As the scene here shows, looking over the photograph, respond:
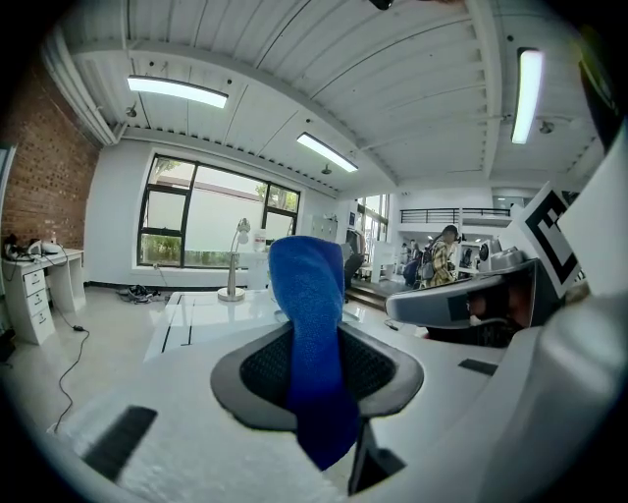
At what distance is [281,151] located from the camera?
262.2 cm

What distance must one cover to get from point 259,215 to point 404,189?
349.2cm

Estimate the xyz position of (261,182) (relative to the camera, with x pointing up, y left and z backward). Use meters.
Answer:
(1.645, 1.281, -3.340)

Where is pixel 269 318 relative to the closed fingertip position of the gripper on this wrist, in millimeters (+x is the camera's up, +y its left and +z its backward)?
(-245, 200, -481)

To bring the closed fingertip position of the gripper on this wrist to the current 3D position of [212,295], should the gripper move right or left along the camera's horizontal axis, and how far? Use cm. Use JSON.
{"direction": "left", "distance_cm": 56.8}

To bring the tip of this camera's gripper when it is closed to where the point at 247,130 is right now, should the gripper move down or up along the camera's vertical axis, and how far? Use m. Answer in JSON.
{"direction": "up", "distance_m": 2.043}

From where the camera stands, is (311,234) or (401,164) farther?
(311,234)

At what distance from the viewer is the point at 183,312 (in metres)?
0.464

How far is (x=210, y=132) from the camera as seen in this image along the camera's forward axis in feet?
6.222

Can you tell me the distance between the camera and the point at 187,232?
8.013ft

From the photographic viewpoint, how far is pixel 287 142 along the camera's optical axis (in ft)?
7.645

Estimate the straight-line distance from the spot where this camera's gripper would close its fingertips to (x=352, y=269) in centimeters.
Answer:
305.3

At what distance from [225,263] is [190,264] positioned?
28.61 inches

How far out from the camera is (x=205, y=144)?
211.9cm

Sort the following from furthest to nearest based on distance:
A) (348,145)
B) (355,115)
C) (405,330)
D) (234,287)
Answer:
(348,145) > (405,330) > (355,115) > (234,287)

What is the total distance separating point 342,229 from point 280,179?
246.4 cm

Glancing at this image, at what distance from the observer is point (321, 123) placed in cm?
177.6

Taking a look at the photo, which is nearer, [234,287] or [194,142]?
[234,287]

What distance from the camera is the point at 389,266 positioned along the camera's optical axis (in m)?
4.296

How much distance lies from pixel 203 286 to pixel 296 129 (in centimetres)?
329.2

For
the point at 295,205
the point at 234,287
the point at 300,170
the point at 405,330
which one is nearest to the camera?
the point at 234,287

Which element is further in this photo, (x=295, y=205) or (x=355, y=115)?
(x=295, y=205)

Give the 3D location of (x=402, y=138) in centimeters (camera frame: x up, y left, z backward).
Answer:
(171.6, -136.6, -176.4)

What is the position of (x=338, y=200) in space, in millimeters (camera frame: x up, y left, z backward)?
(1576, -780, -4645)

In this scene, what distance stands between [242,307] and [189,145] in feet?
10.620

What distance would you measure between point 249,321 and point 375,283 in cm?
394.9

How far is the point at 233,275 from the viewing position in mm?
738
